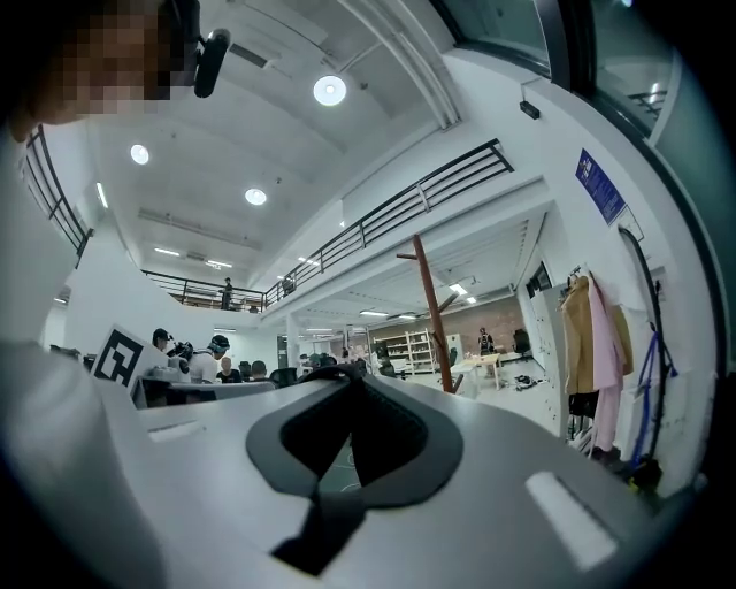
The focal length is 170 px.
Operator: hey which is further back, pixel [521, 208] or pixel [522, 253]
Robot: pixel [522, 253]
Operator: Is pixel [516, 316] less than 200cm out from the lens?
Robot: no
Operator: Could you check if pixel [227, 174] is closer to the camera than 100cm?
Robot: no
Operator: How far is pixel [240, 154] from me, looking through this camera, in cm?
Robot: approx. 307cm
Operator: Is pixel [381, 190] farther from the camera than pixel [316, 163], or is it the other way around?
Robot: pixel [316, 163]
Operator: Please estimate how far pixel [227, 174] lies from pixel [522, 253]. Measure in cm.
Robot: approx. 757cm
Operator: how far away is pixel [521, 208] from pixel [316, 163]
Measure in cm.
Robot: approx. 454cm
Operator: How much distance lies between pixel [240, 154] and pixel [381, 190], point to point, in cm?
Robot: approx. 370cm
